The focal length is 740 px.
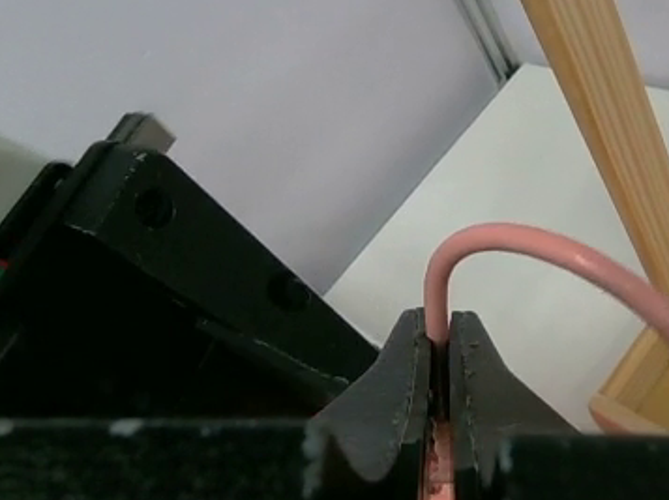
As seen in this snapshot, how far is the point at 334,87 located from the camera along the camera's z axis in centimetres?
86.0

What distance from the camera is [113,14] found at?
70.0 cm

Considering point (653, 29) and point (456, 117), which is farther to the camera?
point (456, 117)

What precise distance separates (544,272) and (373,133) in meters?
0.332

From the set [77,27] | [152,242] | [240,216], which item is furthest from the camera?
[240,216]

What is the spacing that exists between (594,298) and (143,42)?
48.7 cm

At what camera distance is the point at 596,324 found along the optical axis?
2.020 feet

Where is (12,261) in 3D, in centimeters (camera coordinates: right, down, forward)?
(-6.1, 0.2, 15.0)

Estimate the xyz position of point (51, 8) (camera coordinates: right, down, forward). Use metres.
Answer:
(-0.245, -0.212, 0.673)

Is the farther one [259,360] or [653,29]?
[653,29]

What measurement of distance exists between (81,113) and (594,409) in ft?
1.743

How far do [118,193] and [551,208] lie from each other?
61.7 cm

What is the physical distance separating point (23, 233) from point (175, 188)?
3.0 cm

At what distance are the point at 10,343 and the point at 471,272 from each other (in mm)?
607

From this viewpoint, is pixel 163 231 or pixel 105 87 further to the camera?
pixel 105 87

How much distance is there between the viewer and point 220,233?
164 mm

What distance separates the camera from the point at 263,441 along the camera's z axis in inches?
1.60

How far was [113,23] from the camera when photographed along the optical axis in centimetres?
70.3

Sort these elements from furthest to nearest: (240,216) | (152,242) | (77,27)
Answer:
1. (240,216)
2. (77,27)
3. (152,242)

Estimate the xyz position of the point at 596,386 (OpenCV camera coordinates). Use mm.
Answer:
(217, 114, 586)

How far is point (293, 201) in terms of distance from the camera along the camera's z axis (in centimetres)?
89.3

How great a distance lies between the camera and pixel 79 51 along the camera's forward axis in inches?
27.55

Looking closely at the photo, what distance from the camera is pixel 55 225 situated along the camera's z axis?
152 millimetres
